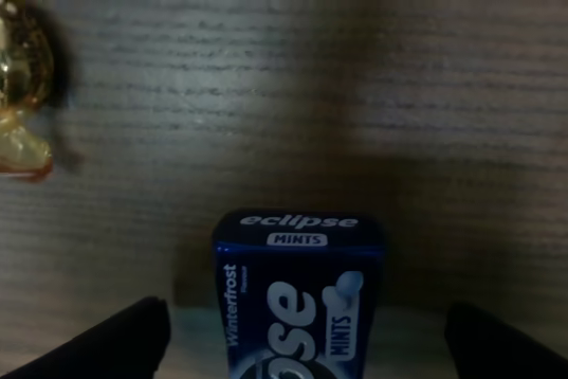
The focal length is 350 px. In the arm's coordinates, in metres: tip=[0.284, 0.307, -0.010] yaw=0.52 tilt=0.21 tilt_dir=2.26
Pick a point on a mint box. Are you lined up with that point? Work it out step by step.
Mint box: at (297, 286)
Where the gripper would land: (312, 300)
Gap right in the image ≈ -0.003 m
Gap up in the image ≈ 0.018 m
Image right, in the arm's axes = (cos(yaw), sin(yaw)) = (cos(0.52), sin(0.52)) = (0.868, 0.497)
Image up, in the arm's axes = (-sin(yaw), cos(yaw)) = (-0.497, 0.868)
Move = gap right * image right + gap up * image up = -0.003 * (0.868, 0.497) + 0.018 * (-0.497, 0.868) = (-0.012, 0.014) m
Goal = tip + move = (0.284, 0.307) + (-0.012, 0.014) = (0.272, 0.321) m
Distance to move = sqrt((-0.012)^2 + 0.014^2) = 0.018 m
Lined up (within 0.02 m)? 0.018 < 0.02, so yes
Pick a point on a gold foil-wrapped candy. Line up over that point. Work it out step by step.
Gold foil-wrapped candy: at (6, 64)
Where the gripper would land: (312, 300)
Gap right in the image ≈ -0.066 m
Gap up in the image ≈ 0.062 m
Image right, in the arm's axes = (cos(yaw), sin(yaw)) = (cos(0.52), sin(0.52)) = (0.868, 0.497)
Image up, in the arm's axes = (-sin(yaw), cos(yaw)) = (-0.497, 0.868)
Move = gap right * image right + gap up * image up = -0.066 * (0.868, 0.497) + 0.062 * (-0.497, 0.868) = (-0.088, 0.021) m
Goal = tip + move = (0.284, 0.307) + (-0.088, 0.021) = (0.196, 0.328) m
Distance to move = sqrt((-0.088)^2 + 0.021^2) = 0.090 m
Lined up to begin with (within 0.02 m)? 0.090 >= 0.02, so no
